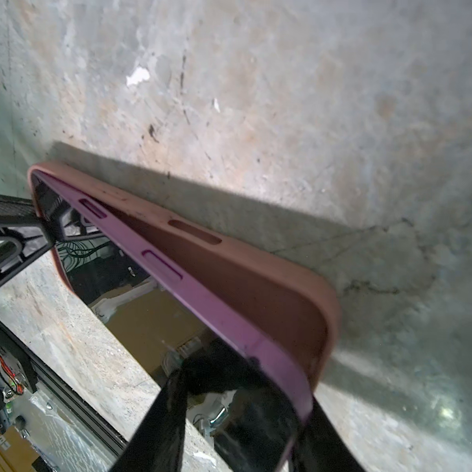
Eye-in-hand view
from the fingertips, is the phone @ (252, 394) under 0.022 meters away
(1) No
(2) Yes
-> (1)
